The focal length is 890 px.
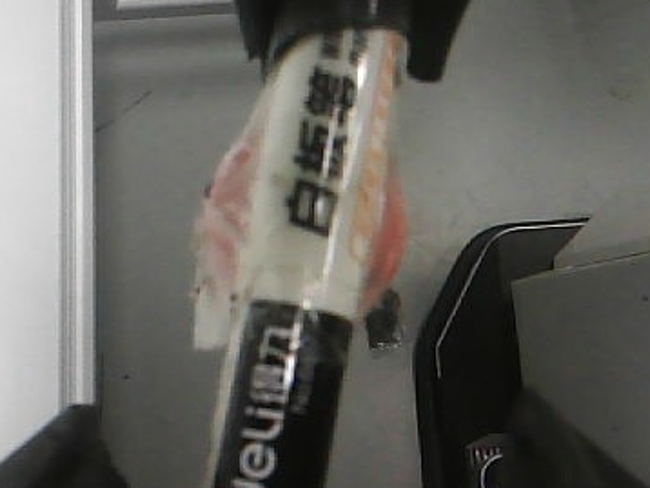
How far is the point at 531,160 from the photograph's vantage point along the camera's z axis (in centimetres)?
110.8

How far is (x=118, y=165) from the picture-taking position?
112.3cm

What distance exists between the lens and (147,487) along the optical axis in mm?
1029

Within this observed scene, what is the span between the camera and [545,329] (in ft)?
2.61

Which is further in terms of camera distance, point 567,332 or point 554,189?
point 554,189

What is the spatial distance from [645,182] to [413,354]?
1.162 ft

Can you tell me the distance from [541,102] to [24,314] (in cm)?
88.0

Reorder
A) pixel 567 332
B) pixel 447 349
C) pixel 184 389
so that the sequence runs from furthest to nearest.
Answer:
pixel 184 389 → pixel 447 349 → pixel 567 332

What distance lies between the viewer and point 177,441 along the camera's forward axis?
1042mm

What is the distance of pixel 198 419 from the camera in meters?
1.05

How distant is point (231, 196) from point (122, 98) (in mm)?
1059

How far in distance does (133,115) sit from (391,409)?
0.49 metres

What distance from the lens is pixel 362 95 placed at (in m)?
0.12

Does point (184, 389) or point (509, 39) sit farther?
point (509, 39)

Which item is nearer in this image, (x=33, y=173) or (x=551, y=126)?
(x=33, y=173)

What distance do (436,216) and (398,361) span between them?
0.18 m

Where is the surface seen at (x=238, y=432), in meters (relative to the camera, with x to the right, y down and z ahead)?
(-0.010, 0.022, 0.103)

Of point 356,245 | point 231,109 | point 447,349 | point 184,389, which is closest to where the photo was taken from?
point 356,245

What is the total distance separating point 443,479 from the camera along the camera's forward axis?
0.94 metres

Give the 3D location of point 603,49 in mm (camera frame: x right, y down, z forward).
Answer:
(352, -245, 1142)

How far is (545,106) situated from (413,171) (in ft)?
0.61

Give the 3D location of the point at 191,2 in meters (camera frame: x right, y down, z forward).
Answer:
(-0.155, -0.281, 1.046)

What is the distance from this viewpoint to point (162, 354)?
1066mm
